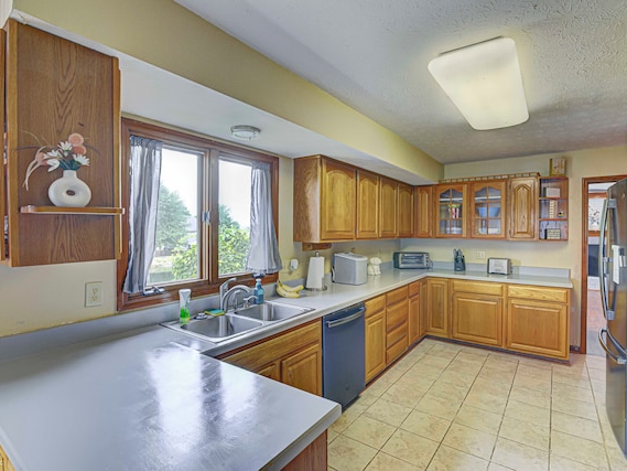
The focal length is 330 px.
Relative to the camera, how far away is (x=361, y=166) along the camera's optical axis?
10.4ft

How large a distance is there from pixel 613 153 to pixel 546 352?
2.22m

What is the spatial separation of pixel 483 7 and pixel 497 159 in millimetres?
3255

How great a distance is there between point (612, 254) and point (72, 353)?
3.15 meters

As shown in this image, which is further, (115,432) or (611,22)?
(611,22)

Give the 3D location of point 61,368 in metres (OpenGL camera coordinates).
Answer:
(-1.01, -0.53, -1.37)

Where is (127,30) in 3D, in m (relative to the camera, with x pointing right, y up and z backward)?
(-0.67, 0.74, -1.22)

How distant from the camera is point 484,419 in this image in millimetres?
2406

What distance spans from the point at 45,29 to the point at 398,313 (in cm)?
322

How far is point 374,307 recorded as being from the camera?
2.94 metres

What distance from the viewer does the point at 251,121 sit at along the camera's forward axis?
193cm

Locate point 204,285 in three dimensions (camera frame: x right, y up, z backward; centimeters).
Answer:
(-74, -34, -231)

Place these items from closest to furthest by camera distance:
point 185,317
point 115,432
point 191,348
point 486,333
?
point 115,432
point 191,348
point 185,317
point 486,333

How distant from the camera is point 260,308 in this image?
2.44m

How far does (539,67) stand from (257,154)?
6.28ft

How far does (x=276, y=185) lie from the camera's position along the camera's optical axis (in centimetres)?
283

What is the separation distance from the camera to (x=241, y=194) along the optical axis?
104 inches

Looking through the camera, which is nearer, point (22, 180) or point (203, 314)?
point (22, 180)

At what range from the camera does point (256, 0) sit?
132cm

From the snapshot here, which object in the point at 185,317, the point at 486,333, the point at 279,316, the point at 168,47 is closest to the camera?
the point at 168,47

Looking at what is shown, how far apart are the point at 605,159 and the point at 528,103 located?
6.63 feet

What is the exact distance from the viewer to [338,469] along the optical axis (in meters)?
1.94

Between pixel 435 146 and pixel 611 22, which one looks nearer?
pixel 611 22
